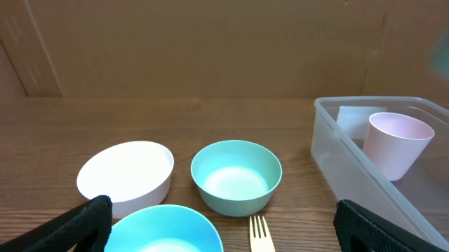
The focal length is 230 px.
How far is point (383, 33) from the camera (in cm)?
53.6
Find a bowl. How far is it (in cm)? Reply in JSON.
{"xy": [236, 169], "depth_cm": 35.5}
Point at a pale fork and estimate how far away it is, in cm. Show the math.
Location: (261, 241)
Endpoints: (250, 234), (269, 233)
Apparent size = sqrt((269 - 250)^2 + (234 - 233)^2) = 19 px
Physical size: about 2.3 cm
Distance = focal length * physical size / apparent size = 230 * 2.3 / 19 = 27.8 cm
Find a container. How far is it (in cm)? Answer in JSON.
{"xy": [344, 115], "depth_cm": 37.5}
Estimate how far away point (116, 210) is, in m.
0.253
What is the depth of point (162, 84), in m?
0.592
